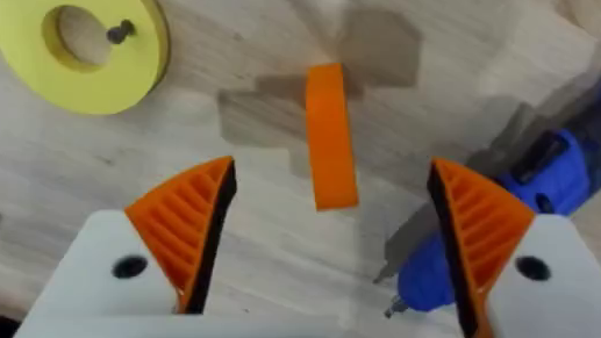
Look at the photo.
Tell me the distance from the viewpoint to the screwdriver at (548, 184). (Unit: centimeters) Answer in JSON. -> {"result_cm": 24.4}
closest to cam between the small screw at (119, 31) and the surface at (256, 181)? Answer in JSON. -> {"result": "small screw at (119, 31)"}
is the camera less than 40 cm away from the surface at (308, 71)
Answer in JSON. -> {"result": true}
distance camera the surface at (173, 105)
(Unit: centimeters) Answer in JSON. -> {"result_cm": 27.1}
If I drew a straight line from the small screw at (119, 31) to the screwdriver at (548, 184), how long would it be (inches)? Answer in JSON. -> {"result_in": 9.9}
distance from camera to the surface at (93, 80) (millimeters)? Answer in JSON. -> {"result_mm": 248}
